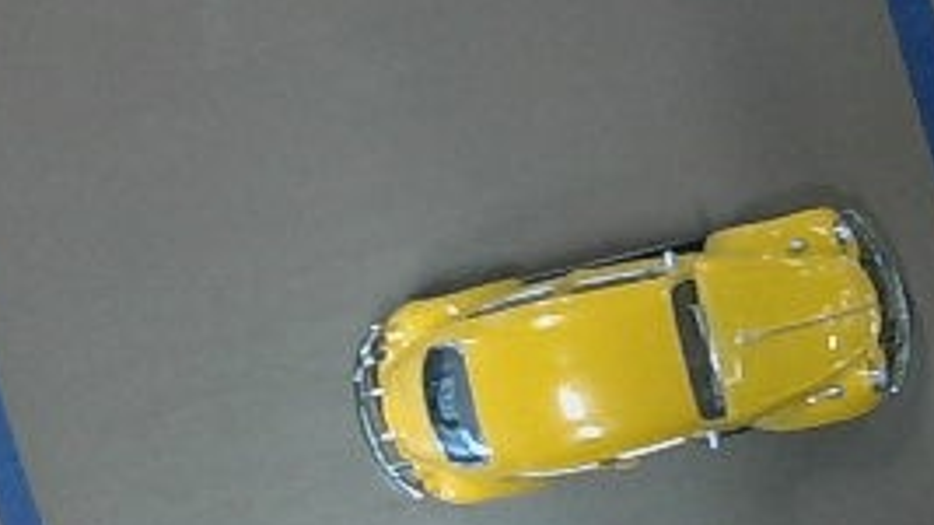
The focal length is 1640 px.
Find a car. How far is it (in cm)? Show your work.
Pixel: (494, 390)
Edge pixels: (362, 421), (908, 296)
Span in pixels = √((908 − 362)² + (421 − 296)²) = 560 px
True span ≈ 13.3 cm
Distance from the camera = focal length × true span / span in pixels = 1640 × 13.3 / 560 = 39.0 cm
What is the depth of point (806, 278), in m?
0.38
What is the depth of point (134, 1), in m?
0.39
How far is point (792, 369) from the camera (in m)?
0.37
